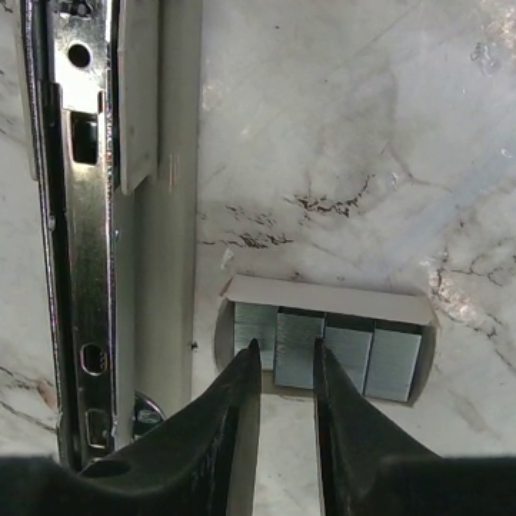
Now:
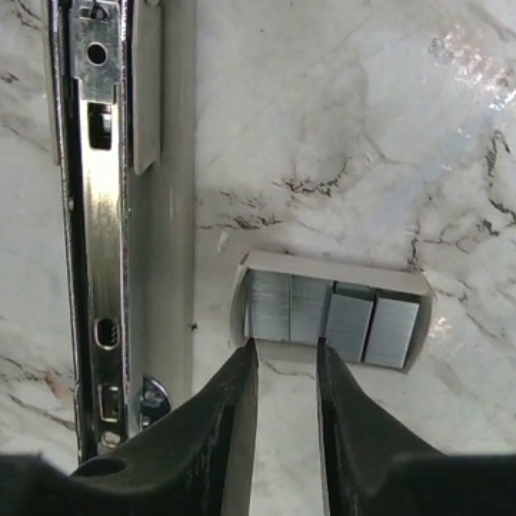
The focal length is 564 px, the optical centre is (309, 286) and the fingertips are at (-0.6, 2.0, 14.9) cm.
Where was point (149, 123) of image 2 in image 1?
[141, 134]
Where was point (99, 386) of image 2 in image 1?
[85, 412]
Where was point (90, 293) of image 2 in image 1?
[75, 315]
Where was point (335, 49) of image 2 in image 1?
[361, 52]
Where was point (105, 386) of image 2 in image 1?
[91, 412]
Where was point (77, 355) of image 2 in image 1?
[61, 376]
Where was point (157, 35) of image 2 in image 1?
[154, 30]
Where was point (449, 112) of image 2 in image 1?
[491, 129]
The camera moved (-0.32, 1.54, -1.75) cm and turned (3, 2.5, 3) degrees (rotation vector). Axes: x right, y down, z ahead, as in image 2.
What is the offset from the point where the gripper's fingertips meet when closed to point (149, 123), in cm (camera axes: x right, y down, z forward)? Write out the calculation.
In image 1: (141, 134)
Lens distortion: small
With the camera's turn undone = (141, 134) rotated by (-3, -2.5, -3) degrees = (109, 173)
Parallax in y = 173 - 123 = 50 px
Pixels from centre = 173 - 286 = -113 px
Depth = (focal length × move down - pixels from centre × move ahead) / parallax = (564 × 1.54 - (-113) × (-1.75)) / 50 = (868.56 - 197.75) / 50 = 670.81 / 50 = 13.4 cm
Right of the camera = (x - centre x) × depth / focal length = (149 - 309) × 13.4 / 564 = -3.8 cm
Down from the camera = (y - centre y) × depth / focal length = (123 - 286) × 13.4 / 564 = -3.9 cm
Offset = (right, down, depth) - fingertips = (-3.8, -3.9, 13.4) - (-0.6, 2.0, 14.9) = (-3.2, -5.9, -1.5) cm
Between the fingers? no
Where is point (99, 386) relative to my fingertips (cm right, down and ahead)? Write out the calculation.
In image 1: (85, 412)
Lens distortion: small
With the camera's turn undone = (85, 412) rotated by (-3, -2.5, -3) degrees = (61, 459)
Parallax in y = 459 - 386 = 73 px
Pixels from centre = 459 - 286 = 173 px
Depth = (focal length × move down - pixels from centre × move ahead) / parallax = (564 × 1.54 - 173 × (-1.75)) / 73 = (868.56 - (-302.75)) / 73 = 1171.31 / 73 = 16.0 cm
Right of the camera = (x - centre x) × depth / focal length = (99 - 309) × 16.0 / 564 = -6.0 cm
Down from the camera = (y - centre y) × depth / focal length = (386 - 286) × 16.0 / 564 = 2.8 cm
Offset = (right, down, depth) - fingertips = (-6.0, 2.8, 16.0) - (-0.6, 2.0, 14.9) = (-5.4, 0.8, 1.1) cm
Between the fingers? no
